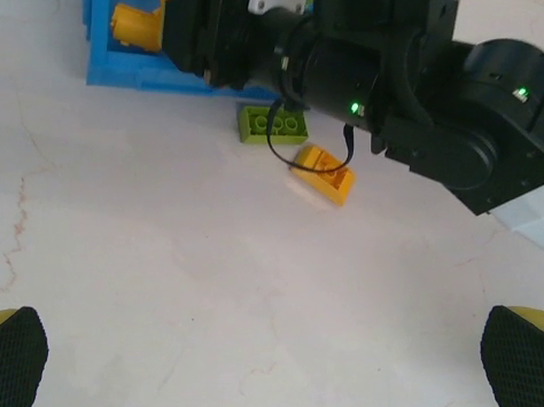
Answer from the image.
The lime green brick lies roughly 36.4 cm from the fingertips.
